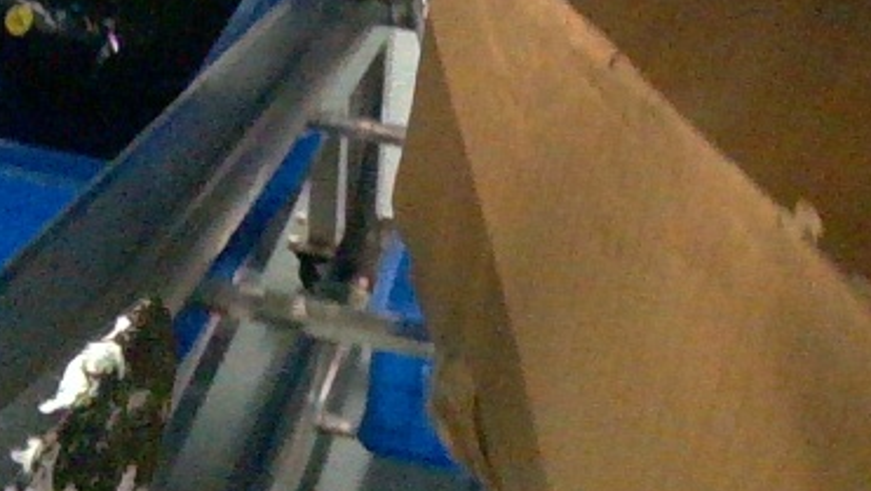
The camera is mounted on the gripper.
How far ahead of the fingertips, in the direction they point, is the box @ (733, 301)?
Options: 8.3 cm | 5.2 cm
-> 8.3 cm
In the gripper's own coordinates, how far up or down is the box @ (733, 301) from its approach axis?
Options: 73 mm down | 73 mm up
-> 73 mm down
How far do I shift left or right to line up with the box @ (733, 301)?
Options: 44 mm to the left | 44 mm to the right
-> 44 mm to the right
